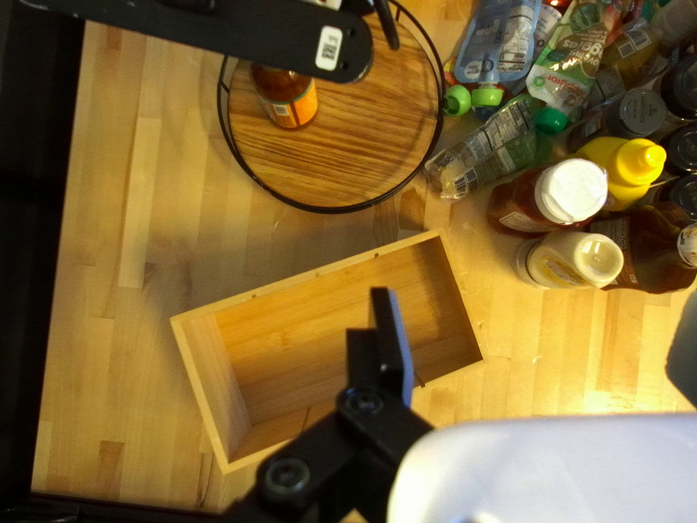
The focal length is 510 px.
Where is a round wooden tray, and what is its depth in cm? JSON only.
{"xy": [338, 164], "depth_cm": 55.1}
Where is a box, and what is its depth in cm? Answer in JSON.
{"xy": [264, 338], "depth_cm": 56.2}
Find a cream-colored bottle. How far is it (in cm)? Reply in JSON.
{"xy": [570, 260], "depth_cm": 43.9}
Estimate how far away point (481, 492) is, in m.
0.07
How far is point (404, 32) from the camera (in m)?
0.55
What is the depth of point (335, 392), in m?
0.56
